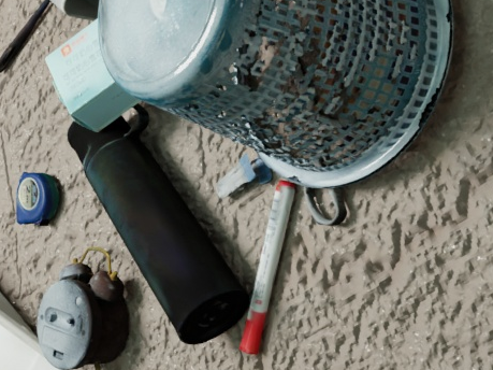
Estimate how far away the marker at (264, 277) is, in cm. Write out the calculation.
Edges: (287, 180), (249, 354)
Physical size parallel to the image plane ≈ 14.8 cm
Size in the image = √((287 − 249)² + (354 − 180)²) = 178 px
Focal length ≈ 990 px
Distance from the camera = focal length × physical size / size in the image = 990 × 14.8 / 178 = 82.3 cm
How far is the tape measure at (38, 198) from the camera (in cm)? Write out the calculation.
Edges: (38, 172), (38, 225)
Physical size parallel to the image plane ≈ 5.6 cm
Size in the image = 225 − 172 = 53 px
Distance from the camera = focal length × physical size / size in the image = 990 × 5.6 / 53 = 104.6 cm
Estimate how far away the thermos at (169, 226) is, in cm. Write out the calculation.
Edges: (105, 127), (221, 334)
Physical size parallel to the image plane ≈ 21.4 cm
Size in the image = √((221 − 105)² + (334 − 127)²) = 237 px
Distance from the camera = focal length × physical size / size in the image = 990 × 21.4 / 237 = 89.4 cm
